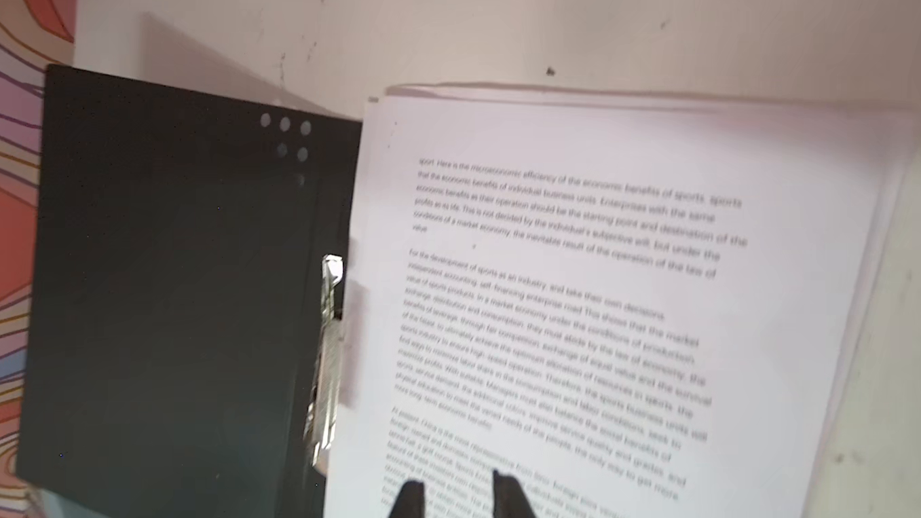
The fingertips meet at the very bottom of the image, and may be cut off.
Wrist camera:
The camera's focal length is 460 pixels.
* **claw tip to the metal spine clip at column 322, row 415 distance (cm):** 22.2
